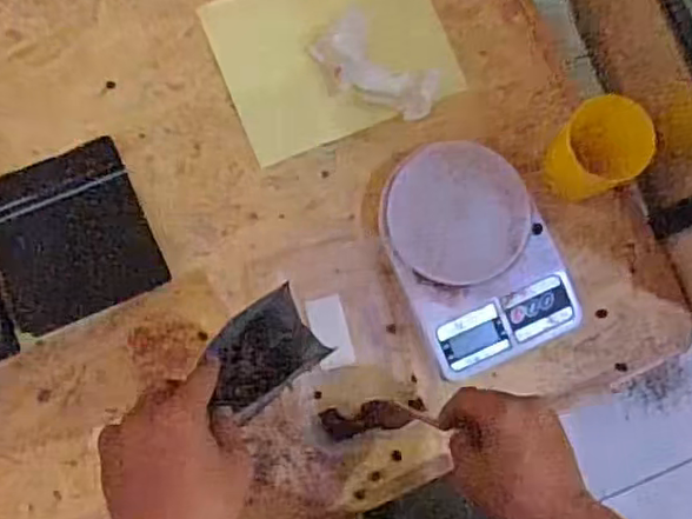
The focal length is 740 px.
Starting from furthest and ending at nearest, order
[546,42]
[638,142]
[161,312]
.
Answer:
[546,42]
[161,312]
[638,142]

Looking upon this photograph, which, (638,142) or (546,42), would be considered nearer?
(638,142)

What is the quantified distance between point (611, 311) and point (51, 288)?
1.677 ft

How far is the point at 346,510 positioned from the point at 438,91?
0.397 metres

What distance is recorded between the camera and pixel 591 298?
0.688 meters

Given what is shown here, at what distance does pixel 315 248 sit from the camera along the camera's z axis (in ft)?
2.231

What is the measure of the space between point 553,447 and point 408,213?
0.812 feet

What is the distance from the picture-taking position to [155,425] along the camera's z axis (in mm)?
421

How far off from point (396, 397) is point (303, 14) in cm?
36.1

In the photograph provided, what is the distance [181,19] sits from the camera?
713mm

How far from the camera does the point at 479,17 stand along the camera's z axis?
72.9cm

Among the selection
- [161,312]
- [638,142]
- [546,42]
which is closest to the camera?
[638,142]

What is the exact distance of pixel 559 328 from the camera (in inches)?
26.15

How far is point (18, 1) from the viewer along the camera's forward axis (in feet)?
2.347

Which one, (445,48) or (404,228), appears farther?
(445,48)

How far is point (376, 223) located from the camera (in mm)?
682

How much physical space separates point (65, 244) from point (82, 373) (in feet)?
0.385

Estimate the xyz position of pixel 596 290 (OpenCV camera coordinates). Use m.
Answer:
(0.231, 0.029, 0.688)

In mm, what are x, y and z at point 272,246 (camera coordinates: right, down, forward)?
(-68, -11, 680)

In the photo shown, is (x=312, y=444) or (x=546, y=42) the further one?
(x=546, y=42)

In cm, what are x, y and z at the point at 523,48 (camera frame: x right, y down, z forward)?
(16.9, -20.0, 72.6)

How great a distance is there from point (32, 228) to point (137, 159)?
4.41 inches

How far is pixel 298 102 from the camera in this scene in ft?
2.286
